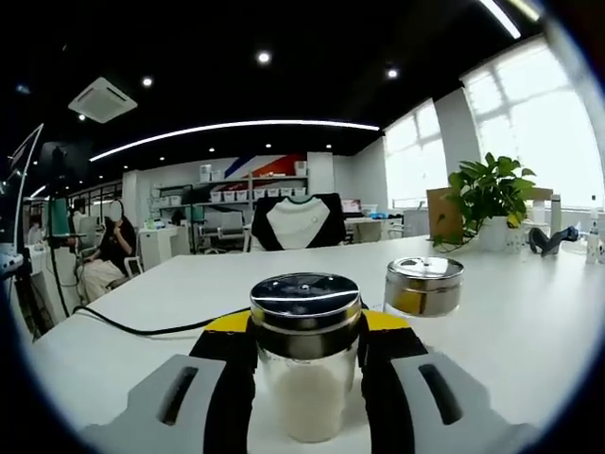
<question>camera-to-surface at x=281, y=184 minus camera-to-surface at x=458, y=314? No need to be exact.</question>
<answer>The surface at x=281, y=184 is farther by 474 centimeters.</answer>
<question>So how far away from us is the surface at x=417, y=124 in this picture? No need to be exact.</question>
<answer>Around 276 centimeters.</answer>
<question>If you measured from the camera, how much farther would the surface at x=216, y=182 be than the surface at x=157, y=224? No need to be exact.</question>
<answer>About 174 centimeters further away.</answer>
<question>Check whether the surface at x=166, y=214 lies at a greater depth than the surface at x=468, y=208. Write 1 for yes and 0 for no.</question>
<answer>1</answer>
